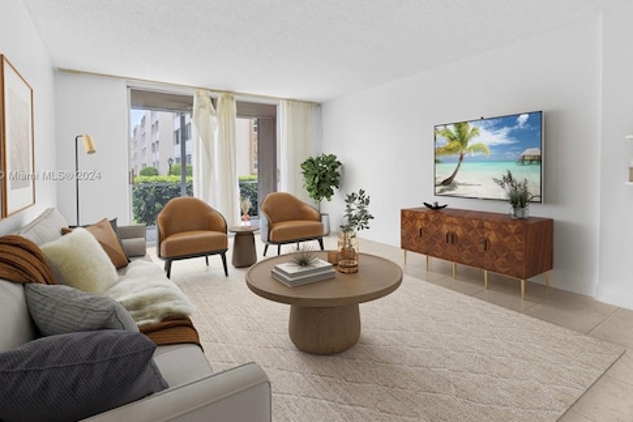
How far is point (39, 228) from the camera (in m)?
2.203
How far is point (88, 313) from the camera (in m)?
1.213
